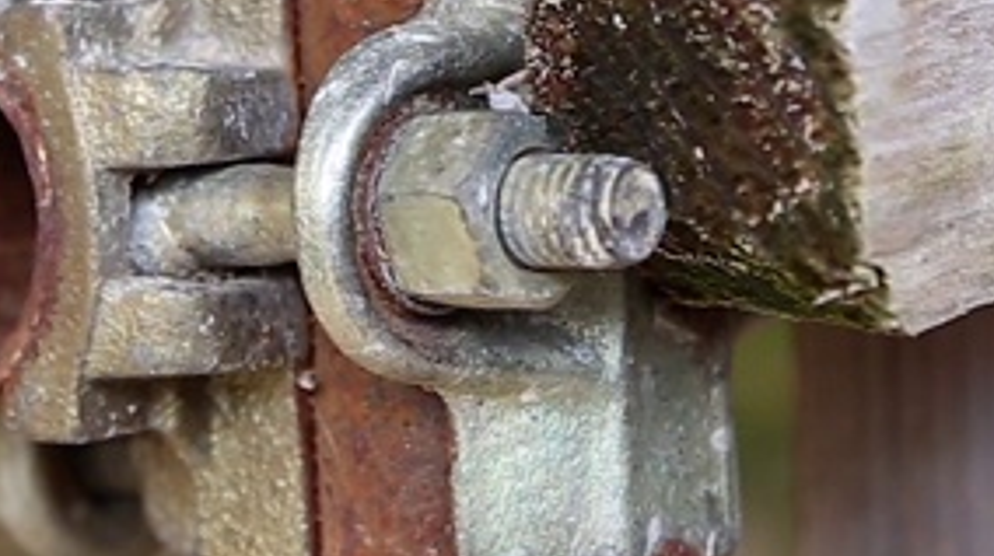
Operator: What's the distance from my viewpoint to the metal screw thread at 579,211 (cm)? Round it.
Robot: Maybe 54 centimeters.
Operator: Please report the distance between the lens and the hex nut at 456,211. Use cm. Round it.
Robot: Around 55 centimeters.
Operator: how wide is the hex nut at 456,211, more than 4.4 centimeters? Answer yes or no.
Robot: no
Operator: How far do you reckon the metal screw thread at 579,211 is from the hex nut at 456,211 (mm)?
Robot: Straight line: 18 millimeters.
